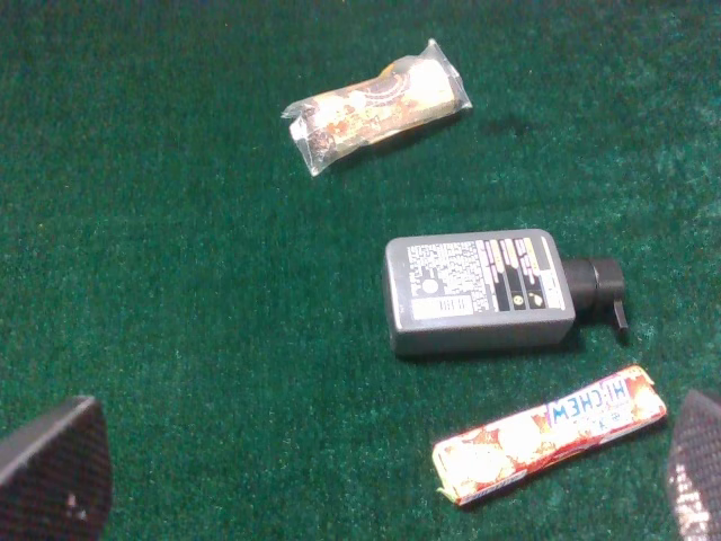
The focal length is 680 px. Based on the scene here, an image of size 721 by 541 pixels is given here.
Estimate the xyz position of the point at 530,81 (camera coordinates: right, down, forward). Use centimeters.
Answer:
(12.8, -13.9, 52.0)

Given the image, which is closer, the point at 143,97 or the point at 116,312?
the point at 116,312

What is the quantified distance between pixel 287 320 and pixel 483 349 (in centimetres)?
11.5

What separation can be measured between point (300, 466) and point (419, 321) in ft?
0.318

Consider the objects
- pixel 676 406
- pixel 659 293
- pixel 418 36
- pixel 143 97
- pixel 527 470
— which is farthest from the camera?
pixel 418 36

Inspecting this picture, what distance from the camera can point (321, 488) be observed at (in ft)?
1.144

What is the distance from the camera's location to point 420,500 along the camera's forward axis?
0.348 m

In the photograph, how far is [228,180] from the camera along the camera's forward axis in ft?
1.482

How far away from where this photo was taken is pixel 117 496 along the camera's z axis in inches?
13.46

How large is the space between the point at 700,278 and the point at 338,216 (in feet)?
0.751

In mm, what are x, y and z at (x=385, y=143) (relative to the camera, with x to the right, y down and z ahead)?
(18, -86, 476)

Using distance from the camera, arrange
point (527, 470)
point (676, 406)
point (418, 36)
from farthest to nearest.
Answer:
1. point (418, 36)
2. point (676, 406)
3. point (527, 470)

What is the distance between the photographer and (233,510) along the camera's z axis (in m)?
0.341

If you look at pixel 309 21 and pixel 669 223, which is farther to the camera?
pixel 309 21

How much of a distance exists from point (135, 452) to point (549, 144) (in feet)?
1.097

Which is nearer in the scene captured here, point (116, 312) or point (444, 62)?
point (116, 312)

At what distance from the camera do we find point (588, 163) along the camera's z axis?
47.8cm

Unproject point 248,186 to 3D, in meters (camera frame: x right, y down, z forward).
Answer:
(-0.073, -0.053, 0.450)

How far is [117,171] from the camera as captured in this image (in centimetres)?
45.1

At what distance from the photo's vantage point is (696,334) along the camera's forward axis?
0.408 meters

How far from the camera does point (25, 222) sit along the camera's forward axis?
42.6cm

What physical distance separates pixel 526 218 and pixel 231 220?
191mm

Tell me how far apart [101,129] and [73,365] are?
17.5 centimetres
